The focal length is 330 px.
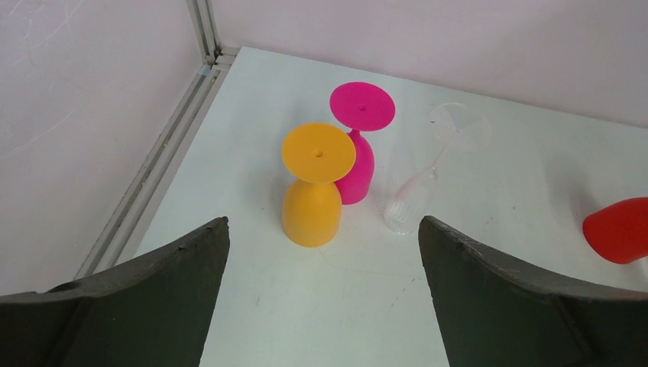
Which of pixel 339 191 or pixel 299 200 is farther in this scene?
pixel 339 191

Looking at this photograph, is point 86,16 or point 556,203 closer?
point 86,16

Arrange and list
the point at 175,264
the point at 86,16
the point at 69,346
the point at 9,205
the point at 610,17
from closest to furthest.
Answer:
the point at 69,346 → the point at 175,264 → the point at 9,205 → the point at 86,16 → the point at 610,17

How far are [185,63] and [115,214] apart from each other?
300mm

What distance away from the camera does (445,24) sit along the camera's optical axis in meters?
0.546

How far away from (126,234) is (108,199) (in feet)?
0.199

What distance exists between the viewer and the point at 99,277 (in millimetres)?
82

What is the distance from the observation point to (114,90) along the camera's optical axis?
44.3 cm

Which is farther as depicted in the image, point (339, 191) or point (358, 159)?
point (339, 191)

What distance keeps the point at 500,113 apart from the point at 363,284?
43.2 cm

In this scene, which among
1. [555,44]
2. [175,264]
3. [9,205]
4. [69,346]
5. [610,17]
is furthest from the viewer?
[555,44]

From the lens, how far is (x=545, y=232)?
1.633 ft

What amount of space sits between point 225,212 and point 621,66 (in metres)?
0.689

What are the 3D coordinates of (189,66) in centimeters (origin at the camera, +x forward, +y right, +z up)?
(62.4, -26.2, 22.4)

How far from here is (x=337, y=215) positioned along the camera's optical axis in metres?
0.425

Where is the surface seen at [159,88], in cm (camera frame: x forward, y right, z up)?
(54.5, -27.8, 15.9)

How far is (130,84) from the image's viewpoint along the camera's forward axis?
18.60 inches

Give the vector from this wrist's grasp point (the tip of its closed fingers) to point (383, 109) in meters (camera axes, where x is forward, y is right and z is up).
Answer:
(0.222, 0.067, 0.102)

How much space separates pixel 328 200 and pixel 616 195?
0.508 m

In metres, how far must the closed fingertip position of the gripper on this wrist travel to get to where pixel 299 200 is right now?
0.243

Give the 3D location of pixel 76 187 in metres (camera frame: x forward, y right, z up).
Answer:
(0.415, -0.318, -0.005)

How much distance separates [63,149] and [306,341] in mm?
365

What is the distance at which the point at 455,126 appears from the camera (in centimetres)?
32.0

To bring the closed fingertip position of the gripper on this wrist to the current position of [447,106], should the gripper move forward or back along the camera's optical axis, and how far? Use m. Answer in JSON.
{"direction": "forward", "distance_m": 0.175}

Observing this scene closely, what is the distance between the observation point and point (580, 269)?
1.546 feet

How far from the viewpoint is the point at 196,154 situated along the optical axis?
51.3 cm

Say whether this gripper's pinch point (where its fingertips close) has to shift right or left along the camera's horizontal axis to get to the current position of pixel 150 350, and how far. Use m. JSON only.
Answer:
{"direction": "left", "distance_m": 0.043}
